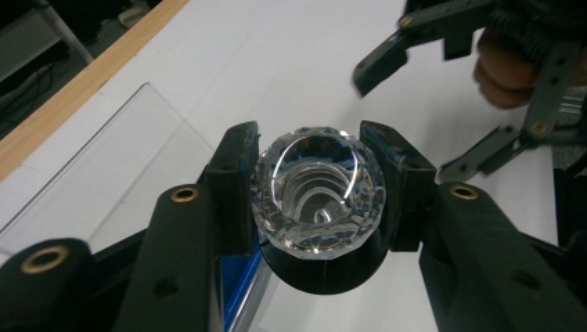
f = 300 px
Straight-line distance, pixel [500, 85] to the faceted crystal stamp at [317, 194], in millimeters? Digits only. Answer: 175
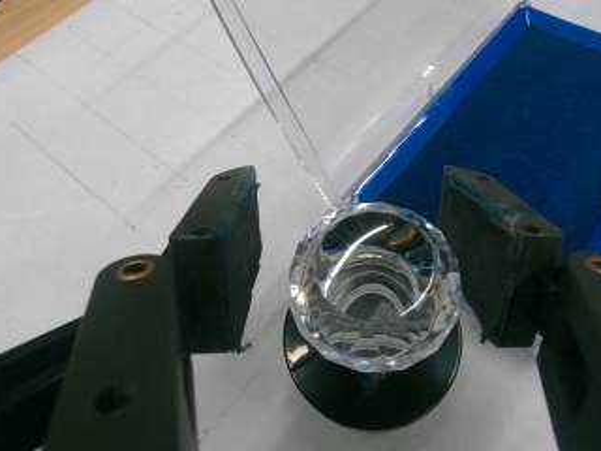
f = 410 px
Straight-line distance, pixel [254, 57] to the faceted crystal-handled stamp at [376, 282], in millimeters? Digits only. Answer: 165
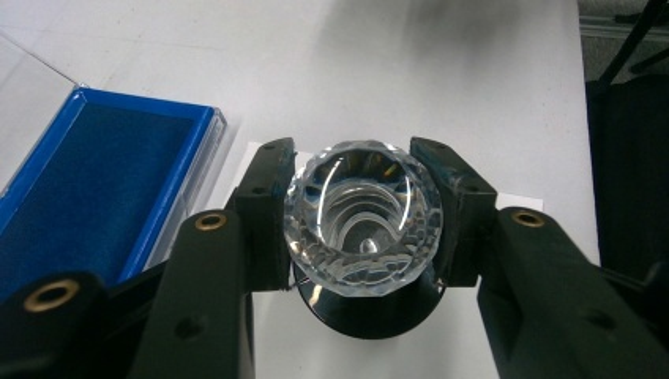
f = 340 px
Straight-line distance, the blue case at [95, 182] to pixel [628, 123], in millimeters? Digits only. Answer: 326
